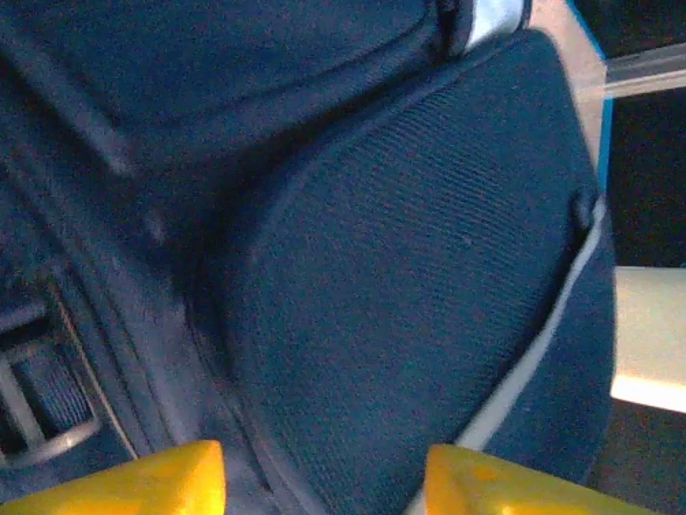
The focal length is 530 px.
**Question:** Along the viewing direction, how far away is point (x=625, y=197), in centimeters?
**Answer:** 71.4 cm.

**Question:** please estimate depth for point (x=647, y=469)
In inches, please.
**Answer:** 25.2 in.

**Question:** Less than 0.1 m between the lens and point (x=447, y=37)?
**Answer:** No.

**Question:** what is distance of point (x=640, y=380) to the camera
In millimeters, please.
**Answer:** 477 mm.

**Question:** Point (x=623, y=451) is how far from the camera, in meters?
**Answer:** 0.657 m.

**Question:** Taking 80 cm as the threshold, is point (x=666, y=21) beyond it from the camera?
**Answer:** No.

